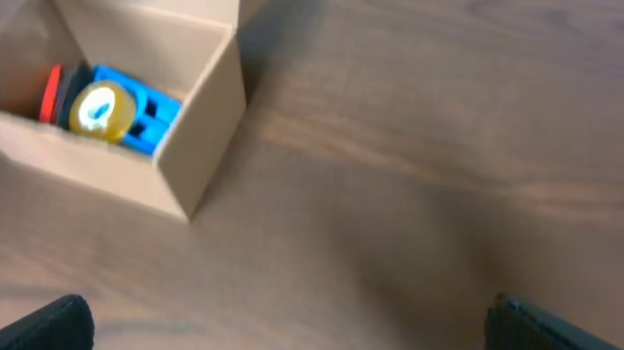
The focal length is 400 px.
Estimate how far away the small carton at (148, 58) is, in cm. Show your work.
Actual span: about 20.3 cm
Opposite edges: (15, 13), (243, 91)
Span in pixels = sqrt((243 - 15)^2 + (91 - 13)^2) = 241 px
Distance = focal length * actual span / span in pixels = 400 * 20.3 / 241 = 33.7 cm
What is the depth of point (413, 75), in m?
0.427
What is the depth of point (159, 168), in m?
0.270
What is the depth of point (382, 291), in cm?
31.8
